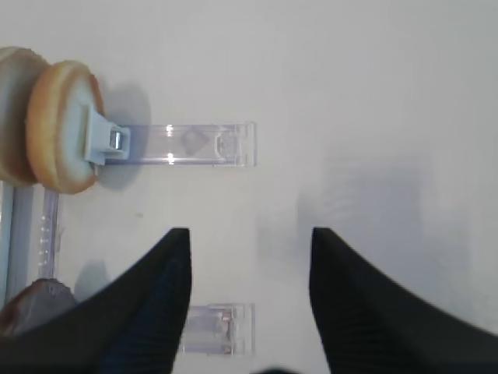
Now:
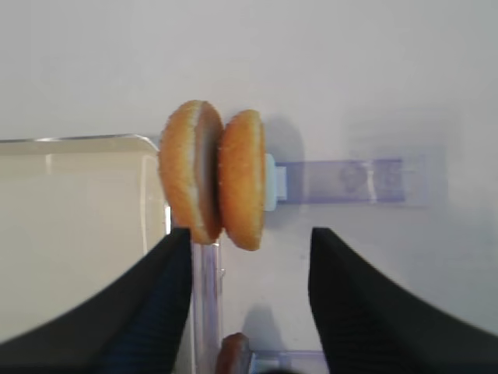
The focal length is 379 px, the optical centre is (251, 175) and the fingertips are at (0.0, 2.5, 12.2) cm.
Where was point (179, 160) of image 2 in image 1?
out of view
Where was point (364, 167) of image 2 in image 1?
[204, 132]
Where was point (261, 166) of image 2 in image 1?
[58, 103]
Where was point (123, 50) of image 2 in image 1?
out of view
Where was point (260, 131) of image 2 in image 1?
[68, 74]
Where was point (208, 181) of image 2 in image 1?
[12, 117]
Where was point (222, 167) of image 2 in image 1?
[28, 106]
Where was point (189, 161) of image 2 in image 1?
out of view
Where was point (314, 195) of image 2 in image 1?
[154, 156]
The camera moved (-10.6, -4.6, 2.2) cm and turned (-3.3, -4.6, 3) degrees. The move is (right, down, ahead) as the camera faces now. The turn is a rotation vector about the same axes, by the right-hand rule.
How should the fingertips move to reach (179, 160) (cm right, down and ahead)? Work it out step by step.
Match in image 1: out of view, so can't triangulate
Depth by eye ≈ 20.9 cm
Right of the camera = (x - centre x) · depth / focal length = (179 - 251) · 20.9 / 379 = -4.0 cm
Down from the camera = (y - centre y) · depth / focal length = (160 - 175) · 20.9 / 379 = -0.8 cm
Offset = (right, down, depth) - fingertips = (-4.0, -0.8, 20.9) - (0.0, 2.5, 12.2) = (-4.0, -3.3, 8.7) cm
Would closing now pinch that exact spot? no
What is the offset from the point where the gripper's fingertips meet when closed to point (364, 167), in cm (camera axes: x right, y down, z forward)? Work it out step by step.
Match in image 1: (204, 132)
Lens distortion: small
Corrected for the turn = (204, 132) rotated by (3.3, 4.6, -3) degrees = (232, 112)
Shift in x = 232 - 364 = -132 px
Pixels from centre = 232 - 251 = -19 px
Depth = (focal length · move right - pixels from centre · move ahead) / shift = (379 · (-10.6) - (-19) · 2.2) / (-132) = (-4017.4 - (-41.8)) / (-132) = -3975.6 / (-132) = 30.1 cm
Right of the camera = (x - centre x) · depth / focal length = (364 - 251) · 30.1 / 379 = 9.0 cm
Down from the camera = (y - centre y) · depth / focal length = (167 - 175) · 30.1 / 379 = -0.6 cm
Offset = (right, down, depth) - fingertips = (9.0, -0.6, 30.1) - (0.0, 2.5, 12.2) = (9.0, -3.1, 17.9) cm
Would closing now pinch that exact spot? no
